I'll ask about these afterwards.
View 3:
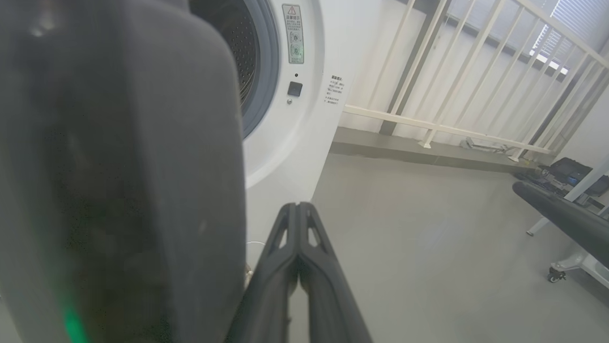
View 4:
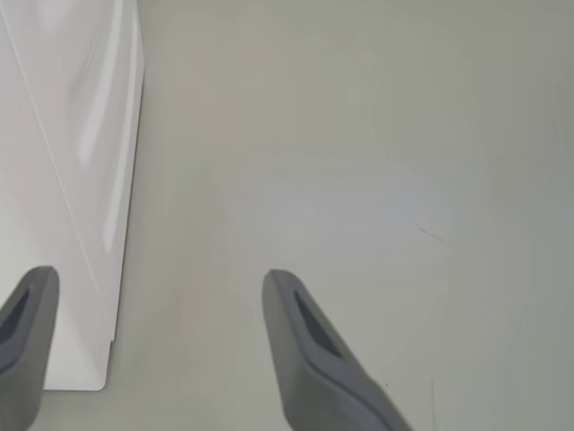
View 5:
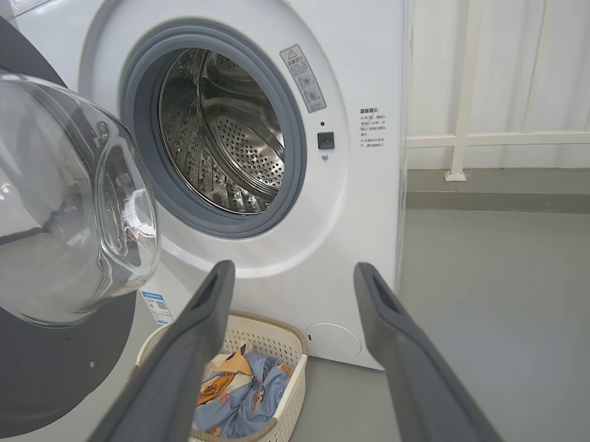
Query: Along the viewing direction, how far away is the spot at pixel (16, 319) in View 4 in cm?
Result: 8
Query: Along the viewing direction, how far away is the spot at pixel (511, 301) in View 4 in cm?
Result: 46
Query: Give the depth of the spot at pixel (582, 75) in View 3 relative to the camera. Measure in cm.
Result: 159
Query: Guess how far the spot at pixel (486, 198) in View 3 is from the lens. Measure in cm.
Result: 145
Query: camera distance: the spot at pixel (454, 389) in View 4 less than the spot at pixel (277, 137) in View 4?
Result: yes
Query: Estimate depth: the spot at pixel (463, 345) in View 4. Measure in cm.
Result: 43
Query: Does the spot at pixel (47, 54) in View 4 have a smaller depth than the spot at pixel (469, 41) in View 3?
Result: yes
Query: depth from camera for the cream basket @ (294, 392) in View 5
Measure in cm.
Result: 44
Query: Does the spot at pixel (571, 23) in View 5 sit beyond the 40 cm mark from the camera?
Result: yes
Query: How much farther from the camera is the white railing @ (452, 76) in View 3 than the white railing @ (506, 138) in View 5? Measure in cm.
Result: 36
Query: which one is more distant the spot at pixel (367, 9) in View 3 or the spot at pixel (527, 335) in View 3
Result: spot at pixel (527, 335) in View 3
